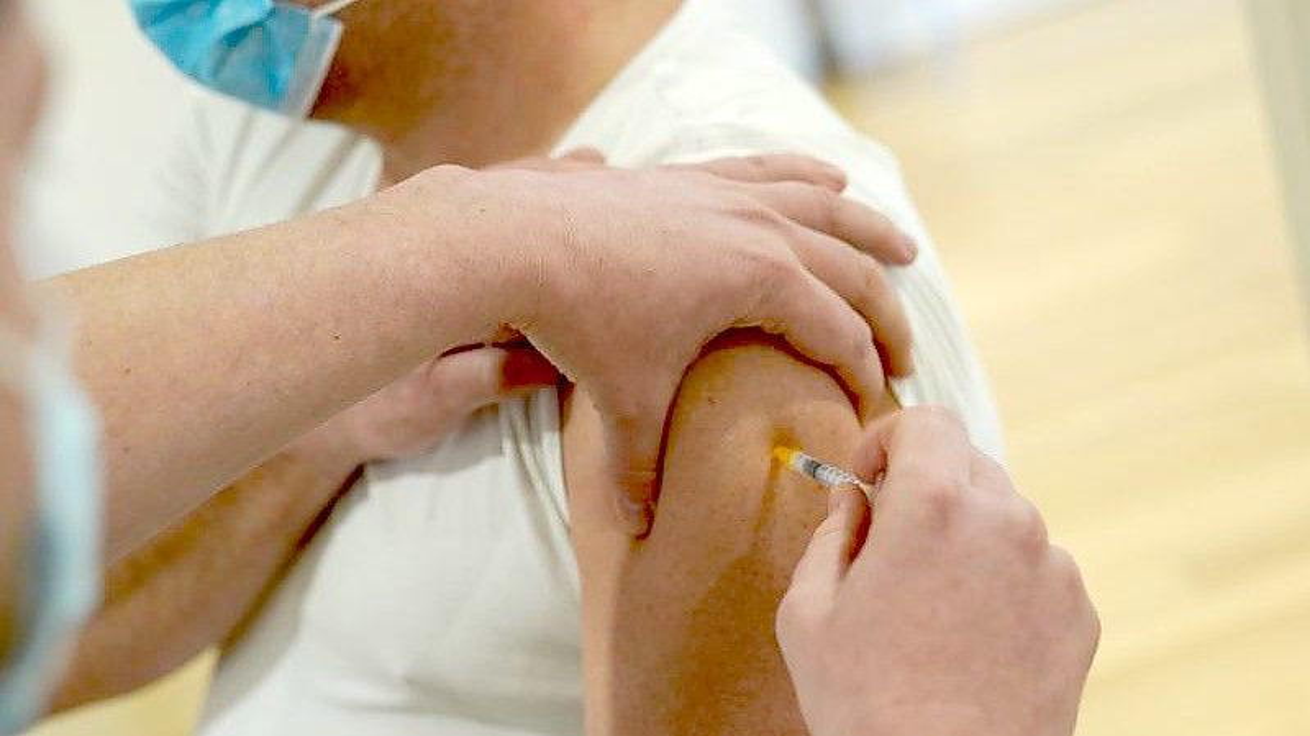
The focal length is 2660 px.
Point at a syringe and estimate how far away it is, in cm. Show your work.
Pixel: (822, 471)
Edges: (774, 453), (876, 490)
Span in the image = √((876 - 774)² + (490 - 453)²) = 109 px
Physical span ≈ 4.2 cm
Depth = focal length × physical span / span in the image = 2660 × 4.2 / 109 = 102.5 cm
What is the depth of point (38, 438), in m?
0.723
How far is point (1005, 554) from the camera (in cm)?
90.9
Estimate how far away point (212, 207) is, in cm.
140.2
